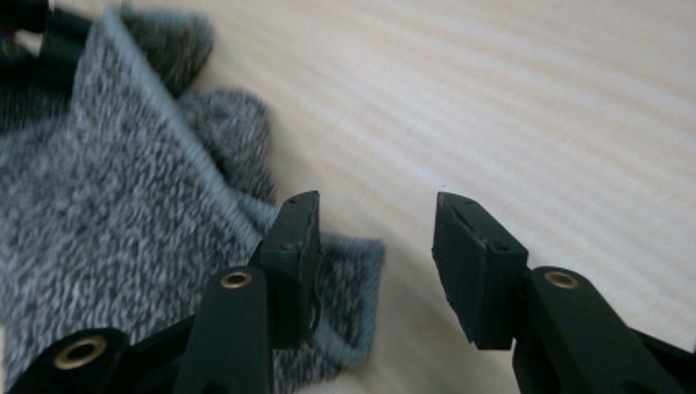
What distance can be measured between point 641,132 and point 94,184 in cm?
21.2

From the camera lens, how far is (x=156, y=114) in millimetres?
129

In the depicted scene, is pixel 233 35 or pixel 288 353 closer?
pixel 288 353

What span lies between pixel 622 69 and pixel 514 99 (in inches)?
1.68

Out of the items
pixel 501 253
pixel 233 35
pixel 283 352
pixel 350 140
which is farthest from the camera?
pixel 233 35

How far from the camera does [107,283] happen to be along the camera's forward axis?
0.375 ft

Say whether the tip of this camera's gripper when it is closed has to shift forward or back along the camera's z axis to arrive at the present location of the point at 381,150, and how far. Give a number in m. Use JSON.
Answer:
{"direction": "forward", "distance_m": 0.032}

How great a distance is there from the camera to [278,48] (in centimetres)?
17.7

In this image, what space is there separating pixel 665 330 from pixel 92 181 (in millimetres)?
209

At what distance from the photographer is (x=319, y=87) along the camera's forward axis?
16.3cm

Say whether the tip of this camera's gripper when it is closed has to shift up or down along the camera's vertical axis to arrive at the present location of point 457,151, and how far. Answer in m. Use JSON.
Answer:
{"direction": "up", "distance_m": 0.024}

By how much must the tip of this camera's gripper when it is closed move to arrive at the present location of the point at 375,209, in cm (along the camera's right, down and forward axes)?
(0.2, -0.2, 2.3)

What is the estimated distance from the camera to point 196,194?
0.125 metres

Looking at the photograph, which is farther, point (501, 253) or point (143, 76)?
point (143, 76)

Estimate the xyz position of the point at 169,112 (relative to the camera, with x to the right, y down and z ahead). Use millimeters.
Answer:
(-64, -30, 129)

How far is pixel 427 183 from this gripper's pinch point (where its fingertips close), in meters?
0.033

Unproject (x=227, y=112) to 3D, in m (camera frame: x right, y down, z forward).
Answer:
(-0.053, -0.037, 0.157)

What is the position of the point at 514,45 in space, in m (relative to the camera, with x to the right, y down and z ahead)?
(0.072, -0.065, 0.152)

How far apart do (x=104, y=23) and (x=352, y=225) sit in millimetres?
120

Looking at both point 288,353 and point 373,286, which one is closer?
point 288,353

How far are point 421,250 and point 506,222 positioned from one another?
1.23 inches

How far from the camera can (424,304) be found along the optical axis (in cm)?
11.9

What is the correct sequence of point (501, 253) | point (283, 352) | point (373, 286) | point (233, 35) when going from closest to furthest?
point (501, 253) → point (283, 352) → point (373, 286) → point (233, 35)

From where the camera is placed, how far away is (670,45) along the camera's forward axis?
0.139 metres

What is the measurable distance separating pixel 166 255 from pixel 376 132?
0.297ft

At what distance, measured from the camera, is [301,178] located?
0.478ft

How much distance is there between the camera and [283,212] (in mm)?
88
